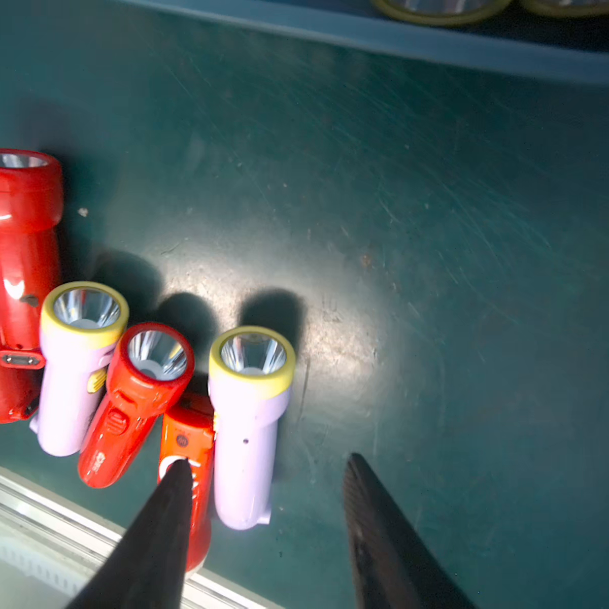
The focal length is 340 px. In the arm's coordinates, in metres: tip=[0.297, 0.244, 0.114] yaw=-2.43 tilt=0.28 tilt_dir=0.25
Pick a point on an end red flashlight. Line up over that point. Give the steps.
End red flashlight: at (189, 419)
Spot straight below the gripper: (314, 324)
Error right in the image ≈ -0.070 m
Error up in the image ≈ -0.058 m
Image right, in the arm's axes = (cos(yaw), sin(yaw)) = (cos(-2.43), sin(-2.43)) = (-0.757, -0.653)
Image up, in the arm's axes = (-sin(yaw), cos(yaw)) = (0.653, -0.757)
Move = error right × image right + error up × image up = -0.070 × (-0.757, -0.653) + (-0.058) × (0.653, -0.757) = (0.015, 0.090) m
Target = tip + move = (0.297, 0.244) + (0.015, 0.090) = (0.312, 0.334) m
Length of the move = √(0.015² + 0.090²) = 0.091 m
Lined up already (within 0.02 m)? 0.091 ≥ 0.02, so no
